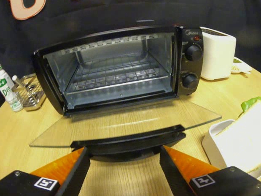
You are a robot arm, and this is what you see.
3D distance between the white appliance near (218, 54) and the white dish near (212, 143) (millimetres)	276
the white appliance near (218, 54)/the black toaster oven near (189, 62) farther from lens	white appliance
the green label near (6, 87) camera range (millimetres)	290
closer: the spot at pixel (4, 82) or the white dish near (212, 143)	white dish near (212, 143)
